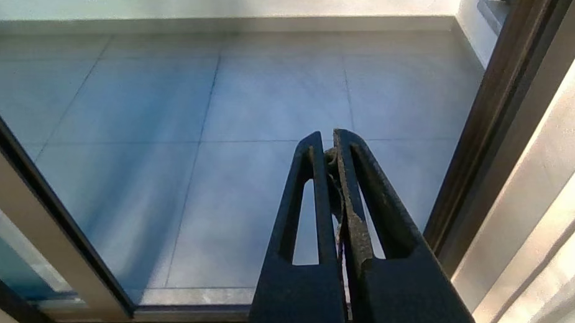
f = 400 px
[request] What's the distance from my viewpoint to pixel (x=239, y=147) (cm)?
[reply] 152.2 centimeters
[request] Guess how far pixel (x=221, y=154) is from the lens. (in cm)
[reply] 149.9 centimeters
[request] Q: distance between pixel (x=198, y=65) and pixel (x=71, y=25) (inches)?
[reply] 29.9 inches
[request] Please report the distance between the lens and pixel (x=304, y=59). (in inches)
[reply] 74.7 inches
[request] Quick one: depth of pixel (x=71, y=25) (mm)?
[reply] 2054 millimeters
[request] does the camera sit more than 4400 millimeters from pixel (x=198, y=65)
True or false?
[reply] false
